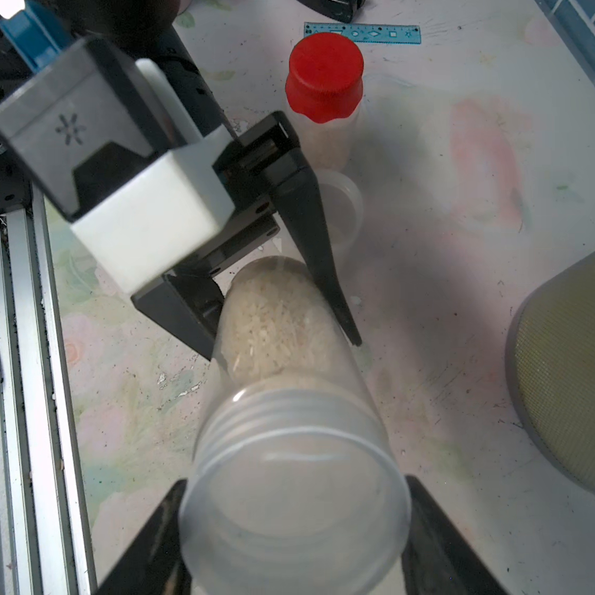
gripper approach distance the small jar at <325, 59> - 30.2 cm
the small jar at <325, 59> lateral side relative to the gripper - right
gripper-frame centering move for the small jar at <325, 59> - right 3.2 cm, then up 11.7 cm
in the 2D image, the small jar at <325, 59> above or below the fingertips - above
